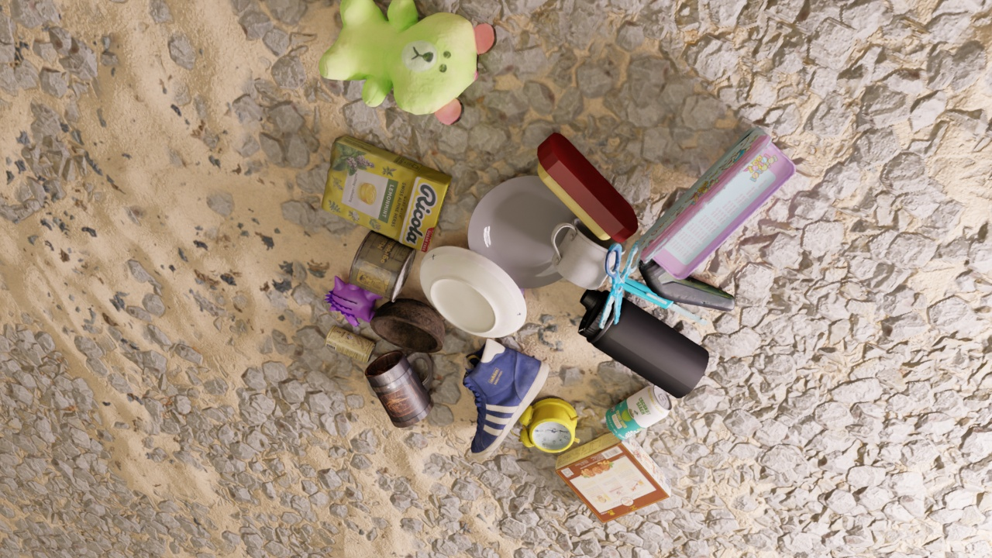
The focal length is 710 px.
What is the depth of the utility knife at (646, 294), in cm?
105.2
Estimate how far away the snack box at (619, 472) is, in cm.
123.0
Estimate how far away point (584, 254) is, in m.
0.95
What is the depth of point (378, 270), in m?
1.05
